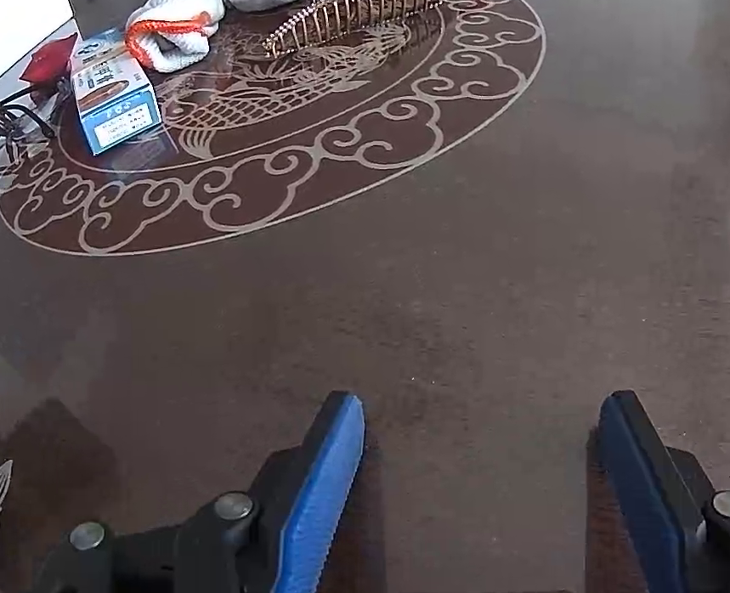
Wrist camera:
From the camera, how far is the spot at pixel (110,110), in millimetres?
212 millimetres

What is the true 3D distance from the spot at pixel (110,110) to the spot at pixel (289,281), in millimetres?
138 millimetres

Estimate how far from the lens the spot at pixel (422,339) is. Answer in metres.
0.134 metres

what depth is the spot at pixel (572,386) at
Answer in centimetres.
11.8 centimetres

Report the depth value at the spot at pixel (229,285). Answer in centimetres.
15.9 centimetres

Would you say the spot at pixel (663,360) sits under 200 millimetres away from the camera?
yes

